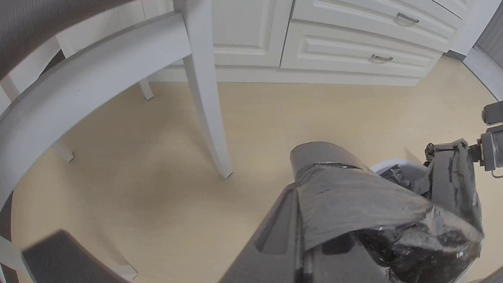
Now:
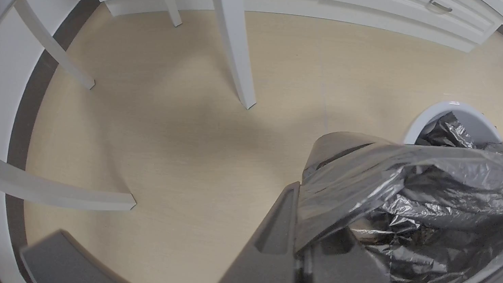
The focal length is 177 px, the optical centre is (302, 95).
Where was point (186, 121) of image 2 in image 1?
[172, 194]
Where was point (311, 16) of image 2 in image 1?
[272, 82]
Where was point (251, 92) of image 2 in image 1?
[228, 165]
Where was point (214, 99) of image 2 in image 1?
[195, 172]
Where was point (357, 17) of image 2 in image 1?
[312, 78]
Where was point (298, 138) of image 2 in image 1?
[273, 197]
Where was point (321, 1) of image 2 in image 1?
[279, 69]
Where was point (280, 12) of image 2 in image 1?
[243, 81]
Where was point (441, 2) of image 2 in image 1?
[382, 54]
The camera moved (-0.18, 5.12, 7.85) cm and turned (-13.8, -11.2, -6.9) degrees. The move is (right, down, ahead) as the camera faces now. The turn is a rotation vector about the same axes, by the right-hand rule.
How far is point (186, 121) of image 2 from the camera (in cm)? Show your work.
In image 1: (172, 194)
Lens distortion: too large to triangulate
Depth by eye ≈ 33.6 cm
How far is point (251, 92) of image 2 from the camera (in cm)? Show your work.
In image 1: (228, 165)
Lens distortion: too large to triangulate
Depth by eye ≈ 33.4 cm
